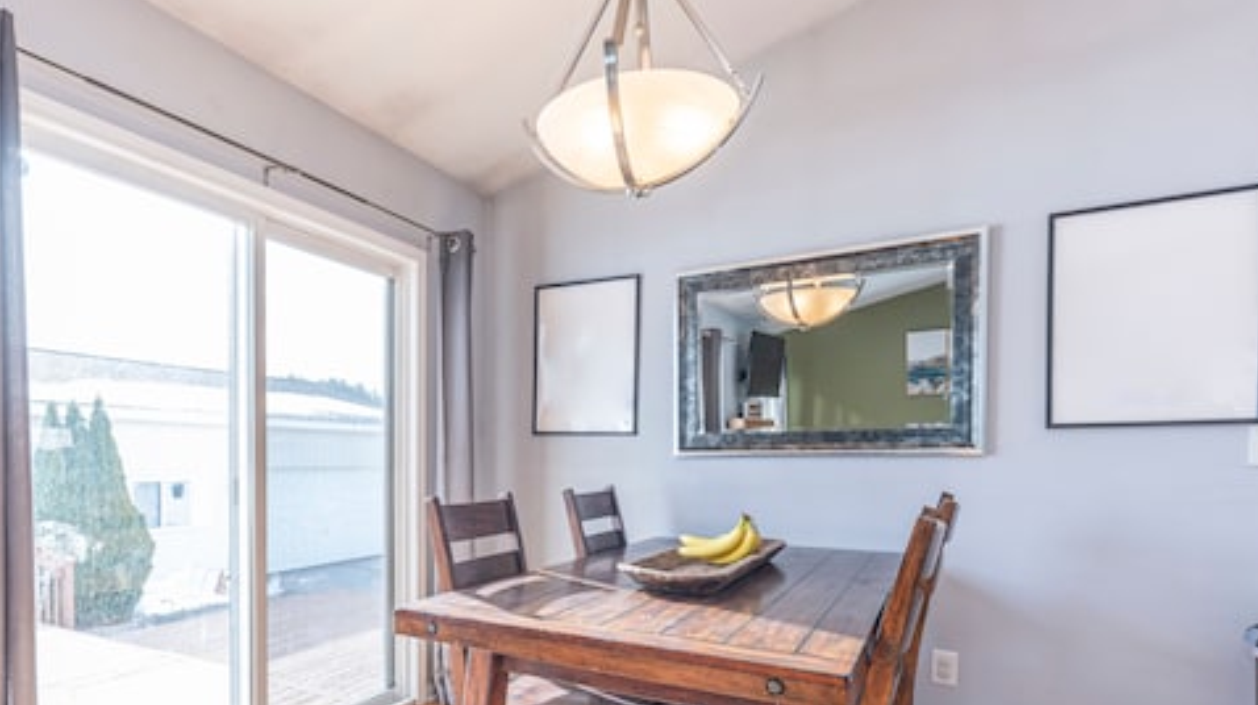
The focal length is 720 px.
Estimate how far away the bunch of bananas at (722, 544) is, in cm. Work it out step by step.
Edge pixels: (680, 555), (758, 528)
Actual span ~ 23.9 cm
Apparent span = sqrt((758 - 680)**2 + (555 - 528)**2) = 83 px
Depth = focal length * actual span / apparent span = 720 * 23.9 / 83 = 207.3 cm
